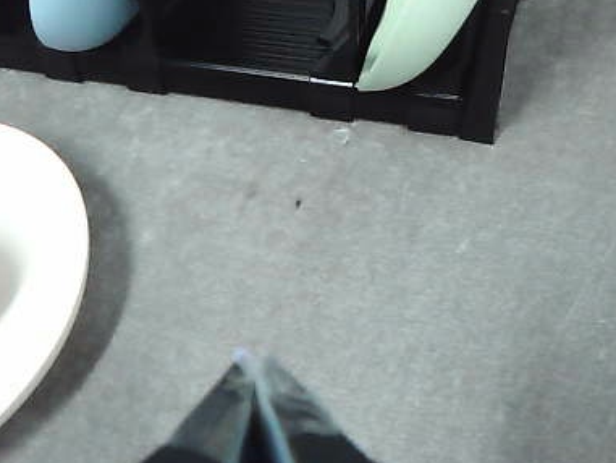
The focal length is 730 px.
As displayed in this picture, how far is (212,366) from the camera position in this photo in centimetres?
31.1

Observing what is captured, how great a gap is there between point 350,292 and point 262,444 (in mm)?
217

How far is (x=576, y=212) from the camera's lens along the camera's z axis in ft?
1.089

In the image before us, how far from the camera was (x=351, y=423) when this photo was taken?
0.290 meters

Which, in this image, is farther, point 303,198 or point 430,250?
point 303,198

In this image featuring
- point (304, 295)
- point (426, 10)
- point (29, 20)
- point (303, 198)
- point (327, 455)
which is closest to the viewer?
point (327, 455)

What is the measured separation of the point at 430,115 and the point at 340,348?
126 mm

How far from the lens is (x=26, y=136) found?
1.201 ft

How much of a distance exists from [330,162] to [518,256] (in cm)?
10.1

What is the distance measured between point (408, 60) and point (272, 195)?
0.327 feet

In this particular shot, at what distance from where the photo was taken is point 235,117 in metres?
0.390

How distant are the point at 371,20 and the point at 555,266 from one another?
15.4 centimetres

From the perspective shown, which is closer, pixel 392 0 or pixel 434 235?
pixel 392 0

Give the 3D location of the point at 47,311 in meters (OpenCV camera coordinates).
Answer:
(-0.117, 0.036, 0.320)

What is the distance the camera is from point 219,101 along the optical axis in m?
0.399

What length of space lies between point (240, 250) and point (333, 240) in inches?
1.75

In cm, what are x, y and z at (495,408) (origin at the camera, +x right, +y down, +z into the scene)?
(7.2, 6.8, 28.7)

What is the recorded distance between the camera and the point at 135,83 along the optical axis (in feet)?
1.334

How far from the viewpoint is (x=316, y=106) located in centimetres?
37.9

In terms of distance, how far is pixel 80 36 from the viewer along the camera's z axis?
35.4 centimetres

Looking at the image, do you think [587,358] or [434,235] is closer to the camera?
[587,358]

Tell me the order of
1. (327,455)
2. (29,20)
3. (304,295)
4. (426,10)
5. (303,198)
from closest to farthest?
(327,455)
(426,10)
(304,295)
(303,198)
(29,20)

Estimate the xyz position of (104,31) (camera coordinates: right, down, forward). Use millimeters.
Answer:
(-104, -102, 367)
